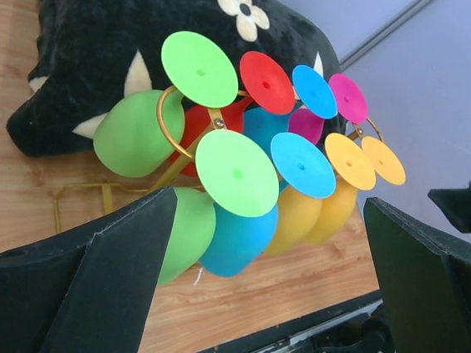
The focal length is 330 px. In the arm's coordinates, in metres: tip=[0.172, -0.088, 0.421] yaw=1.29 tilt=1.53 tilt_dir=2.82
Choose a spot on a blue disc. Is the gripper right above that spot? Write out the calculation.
Blue disc: pixel (301, 163)
Where the gripper would land: (71, 319)
Offset right in the image ~ 0.095 m
Offset up in the image ~ 0.103 m
Image right, in the arm's axes = (cos(yaw), sin(yaw)) = (cos(1.29), sin(1.29)) = (0.277, 0.961)
Image up, in the arm's axes = (-sin(yaw), cos(yaw)) = (-0.961, 0.277)
Move = offset right * image right + offset up * image up = 0.095 * (0.277, 0.961) + 0.103 * (-0.961, 0.277) = (-0.073, 0.120) m
New position = tip + move = (0.172, -0.088) + (-0.073, 0.120) = (0.099, 0.032) m
Distance to move = sqrt((-0.073)**2 + 0.120**2) = 0.140 m
Lined up (within 0.02 m)? 0.140 >= 0.02, so no
